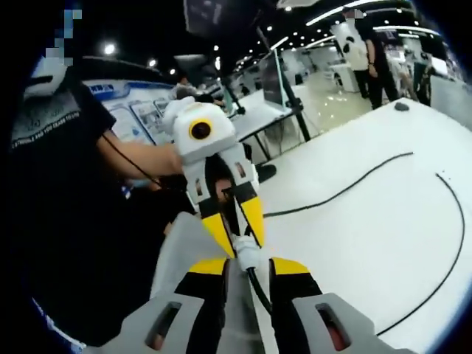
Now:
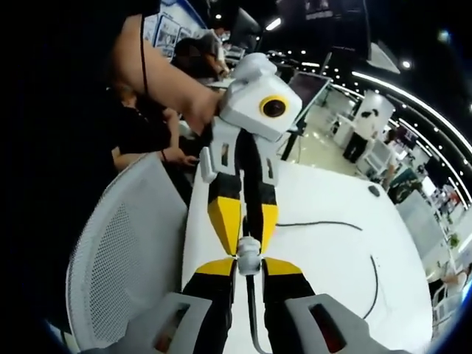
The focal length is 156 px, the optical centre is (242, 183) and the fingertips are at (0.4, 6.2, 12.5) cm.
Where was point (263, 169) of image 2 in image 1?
[234, 174]
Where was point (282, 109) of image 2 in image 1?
[207, 126]
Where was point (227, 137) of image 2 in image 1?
[196, 173]
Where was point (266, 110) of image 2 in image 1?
[198, 136]
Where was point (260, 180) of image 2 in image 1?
[234, 185]
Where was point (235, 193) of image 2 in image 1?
[214, 210]
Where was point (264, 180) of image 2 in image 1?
[237, 183]
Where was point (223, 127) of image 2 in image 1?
[190, 168]
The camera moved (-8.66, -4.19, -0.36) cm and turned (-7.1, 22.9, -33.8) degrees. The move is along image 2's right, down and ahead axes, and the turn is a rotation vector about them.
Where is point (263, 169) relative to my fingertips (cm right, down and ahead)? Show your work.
Same point in image 1: (234, 174)
Lens distortion: small
With the camera's turn undone = (234, 174) rotated by (7.1, -22.9, 33.8) degrees = (183, 131)
Disparity in x = 183 - 263 = -80 px
Pixels from centre = 183 - 242 = -59 px
Depth = (focal length · move right - pixels from centre · move ahead) / disparity = (156 · (-8.66) - (-59) · (-0.36)) / (-80) = (-1350.96 - 21.24) / (-80) = -1372.2 / (-80) = 17.2 cm
Right of the camera = (x - centre x) · depth / focal length = (263 - 242) · 17.2 / 156 = 2.3 cm
Down from the camera = (y - centre y) · depth / focal length = (169 - 183) · 17.2 / 156 = -1.5 cm
From the fingertips = (right, down, depth) - fingertips = (2.3, -1.5, 17.2) - (0.4, 6.2, 12.5) = (1.9, -7.7, 4.7) cm
Between the fingers? no
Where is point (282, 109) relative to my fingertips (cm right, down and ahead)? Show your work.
Same point in image 1: (207, 126)
Lens distortion: small
With the camera's turn undone = (207, 126) rotated by (7.1, -22.9, 33.8) degrees = (186, 61)
Disparity in x = 186 - 282 = -96 px
Pixels from centre = 186 - 242 = -56 px
Depth = (focal length · move right - pixels from centre · move ahead) / disparity = (156 · (-8.66) - (-56) · (-0.36)) / (-96) = (-1350.96 - 20.16) / (-96) = -1371.12 / (-96) = 14.3 cm
Right of the camera ≈ 4.1 cm
Down from the camera ≈ -7.5 cm
From the fingertips = (right, down, depth) - fingertips = (4.1, -7.5, 14.3) - (0.4, 6.2, 12.5) = (3.7, -13.7, 1.8) cm
Between the fingers? no
